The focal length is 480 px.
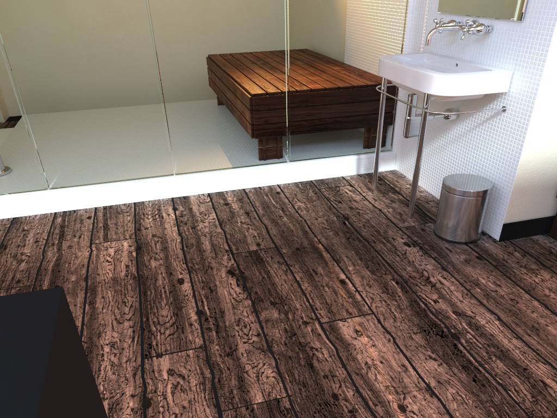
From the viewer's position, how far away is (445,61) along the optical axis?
7.78 ft

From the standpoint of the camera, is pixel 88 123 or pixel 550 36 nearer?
pixel 550 36

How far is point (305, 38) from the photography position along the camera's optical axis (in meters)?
2.60

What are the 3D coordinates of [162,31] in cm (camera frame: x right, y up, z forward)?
(-58, 98, 240)

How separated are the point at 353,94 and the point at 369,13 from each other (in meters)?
0.44

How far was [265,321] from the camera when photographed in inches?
70.8

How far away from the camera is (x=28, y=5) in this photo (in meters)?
2.19

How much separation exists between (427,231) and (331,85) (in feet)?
3.32

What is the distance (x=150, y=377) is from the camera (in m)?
1.57

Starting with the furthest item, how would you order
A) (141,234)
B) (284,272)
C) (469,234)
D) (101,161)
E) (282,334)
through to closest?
1. (101,161)
2. (141,234)
3. (469,234)
4. (284,272)
5. (282,334)

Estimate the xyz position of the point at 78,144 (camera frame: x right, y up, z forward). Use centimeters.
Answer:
(-106, 44, 255)

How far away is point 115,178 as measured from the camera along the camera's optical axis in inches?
106

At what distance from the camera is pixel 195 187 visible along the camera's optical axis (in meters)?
2.82

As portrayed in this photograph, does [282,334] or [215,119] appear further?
[215,119]

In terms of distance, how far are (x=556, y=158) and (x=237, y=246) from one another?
4.85 feet

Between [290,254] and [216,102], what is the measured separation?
0.99 m

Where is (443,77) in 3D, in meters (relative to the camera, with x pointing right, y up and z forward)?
(0.68, 0.62, 1.98)

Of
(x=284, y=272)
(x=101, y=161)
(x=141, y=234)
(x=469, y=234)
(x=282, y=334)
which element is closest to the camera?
(x=282, y=334)

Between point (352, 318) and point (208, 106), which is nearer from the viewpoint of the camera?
point (352, 318)

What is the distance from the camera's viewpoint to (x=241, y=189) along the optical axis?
2.90 m

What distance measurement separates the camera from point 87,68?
2.38 meters

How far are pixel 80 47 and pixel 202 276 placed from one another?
1277 mm

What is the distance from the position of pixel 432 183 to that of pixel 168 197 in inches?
59.8
